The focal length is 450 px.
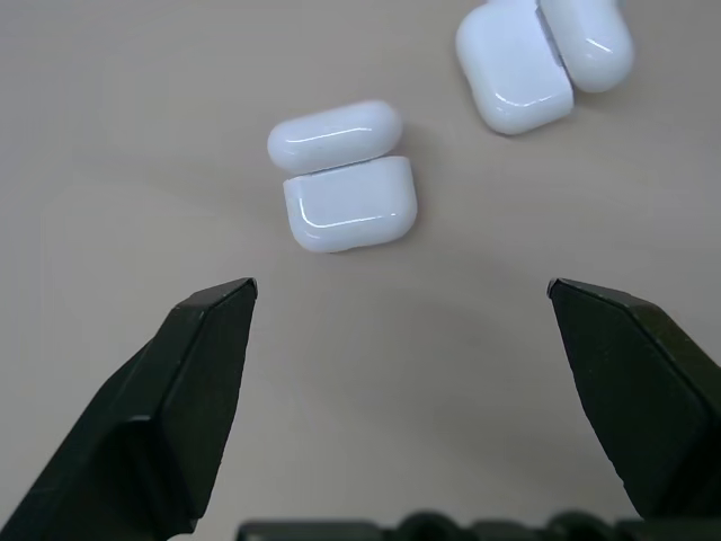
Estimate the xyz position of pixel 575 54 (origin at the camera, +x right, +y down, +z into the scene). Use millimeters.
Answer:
(66, -68, 136)

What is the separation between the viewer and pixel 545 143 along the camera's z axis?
155mm

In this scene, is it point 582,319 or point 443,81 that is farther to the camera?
point 443,81

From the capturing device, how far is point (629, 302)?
7.8 centimetres

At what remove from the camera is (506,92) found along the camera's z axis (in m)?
0.15

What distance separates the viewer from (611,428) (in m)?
0.08

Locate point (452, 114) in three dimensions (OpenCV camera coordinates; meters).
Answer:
(0.033, -0.058, 0.161)

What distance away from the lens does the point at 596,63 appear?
132 mm

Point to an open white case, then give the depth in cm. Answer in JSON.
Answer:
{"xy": [343, 188], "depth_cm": 15.9}

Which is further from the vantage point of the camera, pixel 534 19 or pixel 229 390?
pixel 534 19

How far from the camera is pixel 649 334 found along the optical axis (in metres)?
0.07

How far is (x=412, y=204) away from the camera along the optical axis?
0.16m

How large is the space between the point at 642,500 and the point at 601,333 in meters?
0.03

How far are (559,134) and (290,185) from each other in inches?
3.83

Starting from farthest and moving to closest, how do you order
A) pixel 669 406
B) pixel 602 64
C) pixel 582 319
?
pixel 602 64 > pixel 582 319 > pixel 669 406

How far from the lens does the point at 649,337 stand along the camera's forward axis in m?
0.07

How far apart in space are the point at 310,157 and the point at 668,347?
0.12 metres
